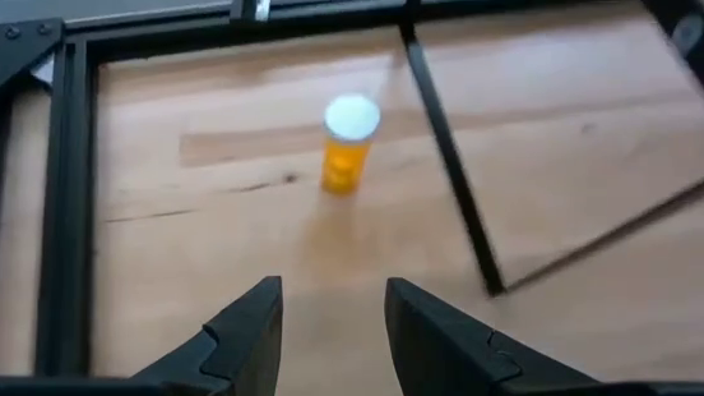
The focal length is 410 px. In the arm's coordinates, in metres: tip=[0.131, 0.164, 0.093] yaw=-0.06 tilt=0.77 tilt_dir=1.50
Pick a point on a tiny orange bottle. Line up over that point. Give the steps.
Tiny orange bottle: at (353, 113)
Spot straight below the gripper: (321, 354)
Error right in the image ≈ 0.014 m
Error up in the image ≈ 0.102 m
Image right, in the arm's axes = (cos(yaw), sin(yaw)) = (cos(-0.06), sin(-0.06)) = (0.998, -0.060)
Image up, in the arm's axes = (-sin(yaw), cos(yaw)) = (0.060, 0.998)
Move = error right * image right + error up * image up = 0.014 * (0.998, -0.060) + 0.102 * (0.060, 0.998) = (0.020, 0.101) m
Goal = tip + move = (0.131, 0.164) + (0.020, 0.101) = (0.151, 0.265) m
Distance to move = sqrt(0.020^2 + 0.101^2) = 0.103 m
Lined up before moving (within 0.02 m)? 0.103 >= 0.02, so no
